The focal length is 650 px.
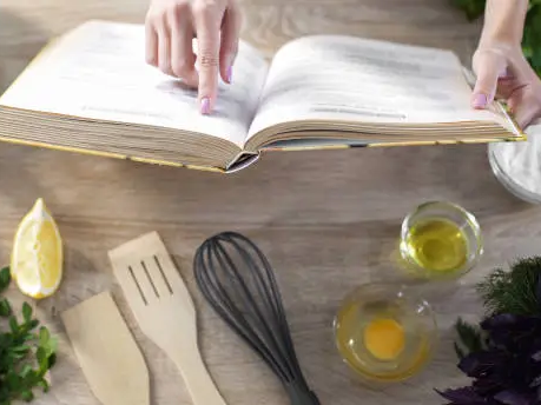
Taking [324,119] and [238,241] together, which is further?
[238,241]

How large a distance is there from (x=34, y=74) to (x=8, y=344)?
324mm

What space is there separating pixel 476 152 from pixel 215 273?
1.28 ft

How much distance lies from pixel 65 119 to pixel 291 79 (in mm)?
271

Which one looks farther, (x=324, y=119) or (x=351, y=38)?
(x=351, y=38)

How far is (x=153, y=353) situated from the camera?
77 centimetres

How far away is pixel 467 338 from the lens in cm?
77

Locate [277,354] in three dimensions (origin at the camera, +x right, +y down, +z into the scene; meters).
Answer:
(0.01, 0.18, 0.76)

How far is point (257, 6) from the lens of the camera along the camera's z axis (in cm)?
94

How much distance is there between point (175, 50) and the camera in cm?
77

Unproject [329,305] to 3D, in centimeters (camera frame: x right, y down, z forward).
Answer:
(7, 13, 80)

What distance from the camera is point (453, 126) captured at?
2.33ft

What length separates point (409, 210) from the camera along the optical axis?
845 mm

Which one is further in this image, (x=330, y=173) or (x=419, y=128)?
(x=330, y=173)

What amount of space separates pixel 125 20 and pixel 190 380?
20.4 inches

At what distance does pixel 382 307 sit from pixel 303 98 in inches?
10.9

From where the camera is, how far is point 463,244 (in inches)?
32.4

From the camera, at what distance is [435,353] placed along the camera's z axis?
78 cm

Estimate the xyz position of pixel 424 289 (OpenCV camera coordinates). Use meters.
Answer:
(0.19, 0.11, 0.81)

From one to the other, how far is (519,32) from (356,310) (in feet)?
1.31

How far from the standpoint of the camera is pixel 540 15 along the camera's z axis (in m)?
0.89
